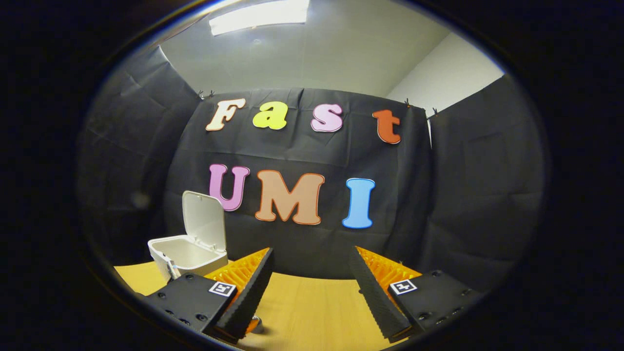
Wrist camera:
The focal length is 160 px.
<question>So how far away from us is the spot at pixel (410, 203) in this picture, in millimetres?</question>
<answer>782</answer>
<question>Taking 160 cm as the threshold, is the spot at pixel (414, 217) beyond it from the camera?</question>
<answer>No</answer>
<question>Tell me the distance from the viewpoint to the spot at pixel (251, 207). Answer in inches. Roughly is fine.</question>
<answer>34</answer>
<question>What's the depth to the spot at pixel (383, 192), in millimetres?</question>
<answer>805</answer>
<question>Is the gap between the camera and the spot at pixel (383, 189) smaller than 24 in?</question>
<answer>No</answer>
